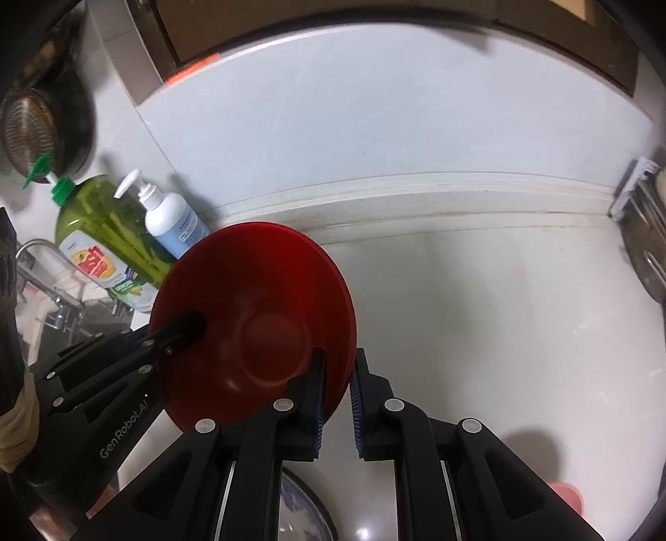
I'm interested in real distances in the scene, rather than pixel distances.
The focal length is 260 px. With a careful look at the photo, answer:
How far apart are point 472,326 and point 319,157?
0.780ft

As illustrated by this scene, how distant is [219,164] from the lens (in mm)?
244

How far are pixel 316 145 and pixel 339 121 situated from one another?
1.41 inches

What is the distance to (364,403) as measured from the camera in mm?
77

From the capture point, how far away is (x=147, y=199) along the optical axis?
0.667 feet

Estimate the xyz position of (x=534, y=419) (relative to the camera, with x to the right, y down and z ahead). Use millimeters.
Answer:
(196, 132, 171)

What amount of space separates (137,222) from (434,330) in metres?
0.344

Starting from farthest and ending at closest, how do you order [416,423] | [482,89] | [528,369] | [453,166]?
[453,166], [528,369], [482,89], [416,423]

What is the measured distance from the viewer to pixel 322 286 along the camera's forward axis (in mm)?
123

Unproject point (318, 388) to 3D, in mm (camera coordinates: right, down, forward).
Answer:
(-6, 36, 84)

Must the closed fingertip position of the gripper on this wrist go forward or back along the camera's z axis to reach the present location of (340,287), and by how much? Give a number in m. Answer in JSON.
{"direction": "back", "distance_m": 0.022}

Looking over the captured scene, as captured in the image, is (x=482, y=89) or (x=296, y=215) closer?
(x=482, y=89)

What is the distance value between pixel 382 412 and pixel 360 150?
0.816ft

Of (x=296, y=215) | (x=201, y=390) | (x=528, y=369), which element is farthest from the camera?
(x=296, y=215)

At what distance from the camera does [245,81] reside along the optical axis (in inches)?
6.47

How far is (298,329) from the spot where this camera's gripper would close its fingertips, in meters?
0.033

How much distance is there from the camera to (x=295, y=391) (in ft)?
0.275

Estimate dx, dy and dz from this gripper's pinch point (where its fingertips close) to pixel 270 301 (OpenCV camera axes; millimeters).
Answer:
(-41, -28, 21)

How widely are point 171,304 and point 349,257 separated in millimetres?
208

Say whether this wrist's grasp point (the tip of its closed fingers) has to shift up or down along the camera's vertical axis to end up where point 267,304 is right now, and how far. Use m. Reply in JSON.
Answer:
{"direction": "up", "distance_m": 0.025}

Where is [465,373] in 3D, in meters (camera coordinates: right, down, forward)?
(0.122, 0.083, 0.212)

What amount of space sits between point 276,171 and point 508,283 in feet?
0.961

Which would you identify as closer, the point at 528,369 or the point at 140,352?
the point at 140,352

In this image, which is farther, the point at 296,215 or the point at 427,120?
the point at 296,215

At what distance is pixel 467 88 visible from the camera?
0.547 feet

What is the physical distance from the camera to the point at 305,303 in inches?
5.55

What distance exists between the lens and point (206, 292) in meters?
0.135
